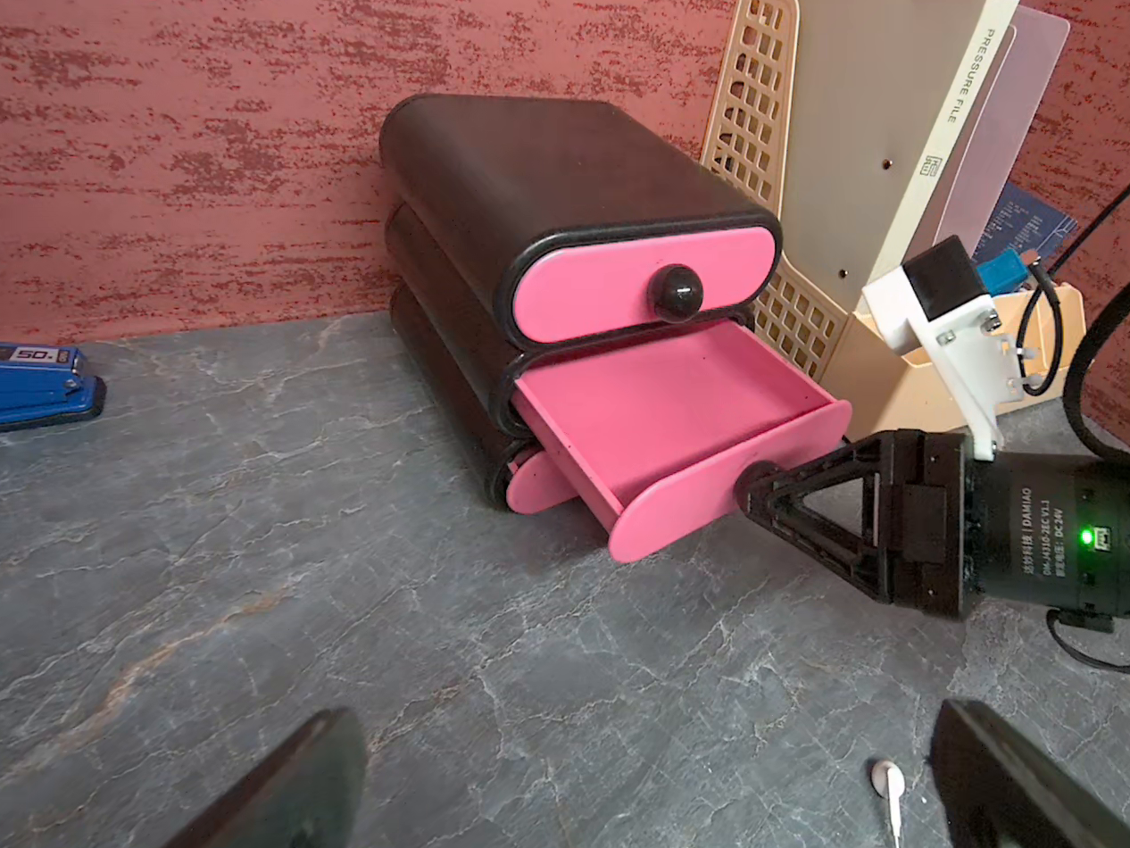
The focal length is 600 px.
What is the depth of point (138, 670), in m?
0.280
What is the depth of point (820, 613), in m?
0.383
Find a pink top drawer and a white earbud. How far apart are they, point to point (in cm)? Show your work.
Pink top drawer: pixel (581, 295), depth ≈ 31.0 cm
White earbud: pixel (884, 774), depth ≈ 30.9 cm
Offset across the image ≈ 27.8 cm
Depth offset = 31.0 - 30.9 = 0.1 cm
Total distance = sqrt(offset across the image^2 + depth offset^2) = sqrt(27.8^2 + 0.1^2) = 27.8 cm
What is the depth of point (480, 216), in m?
0.301
